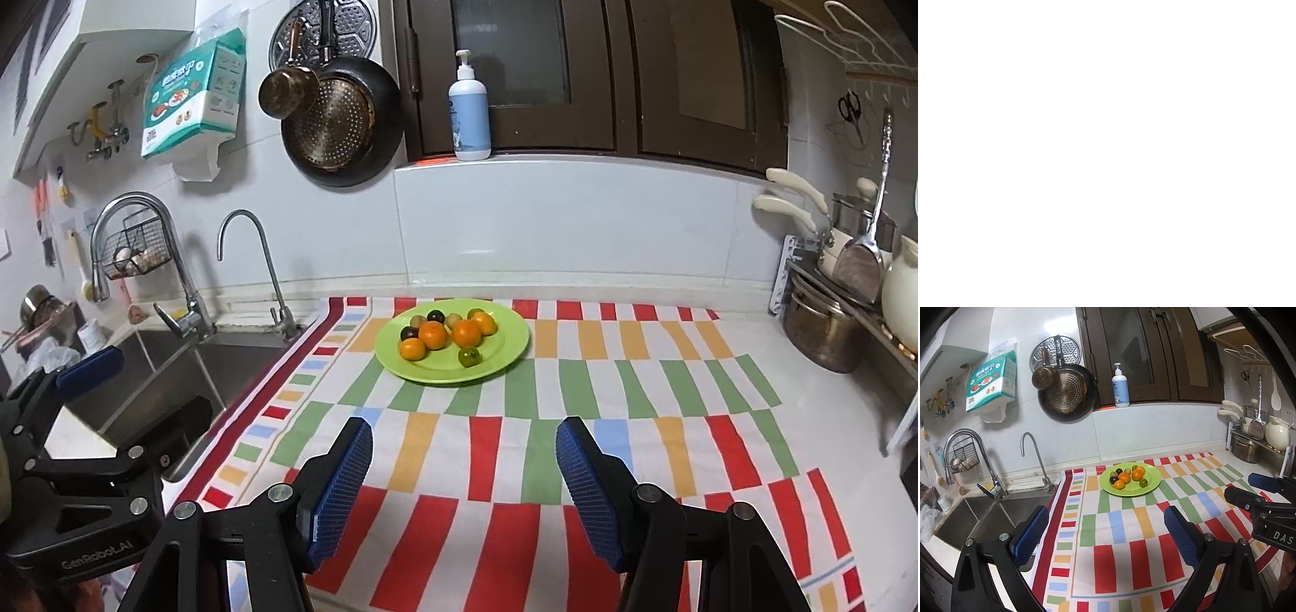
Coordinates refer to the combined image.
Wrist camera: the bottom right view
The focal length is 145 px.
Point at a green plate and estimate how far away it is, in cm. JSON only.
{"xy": [1150, 484], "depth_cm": 45.1}
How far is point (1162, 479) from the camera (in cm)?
48.9
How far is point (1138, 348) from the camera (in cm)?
47.8
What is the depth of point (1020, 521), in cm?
40.9
